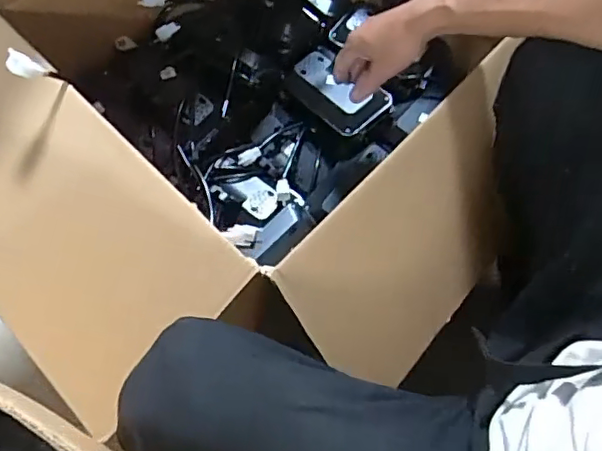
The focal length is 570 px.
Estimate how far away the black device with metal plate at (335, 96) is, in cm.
82.8
